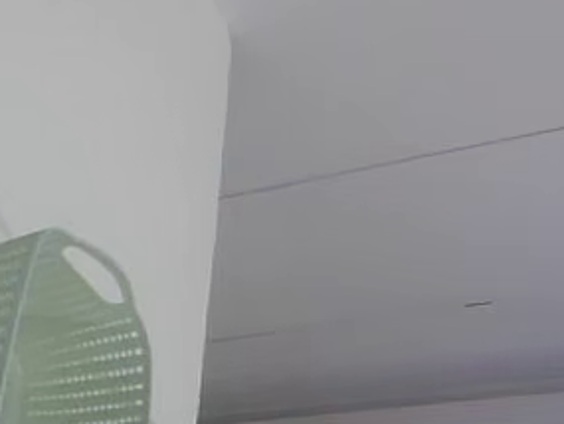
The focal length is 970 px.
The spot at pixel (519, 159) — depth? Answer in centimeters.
About 142.5 centimeters.
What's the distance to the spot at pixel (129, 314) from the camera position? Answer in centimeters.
About 62.3 centimeters.
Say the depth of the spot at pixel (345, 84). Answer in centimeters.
About 132.4 centimeters.
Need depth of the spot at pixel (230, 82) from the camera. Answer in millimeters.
About 1328 millimeters.
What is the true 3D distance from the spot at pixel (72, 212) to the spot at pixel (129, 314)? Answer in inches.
About 6.5 inches.
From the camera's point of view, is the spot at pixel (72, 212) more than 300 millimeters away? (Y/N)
Y.
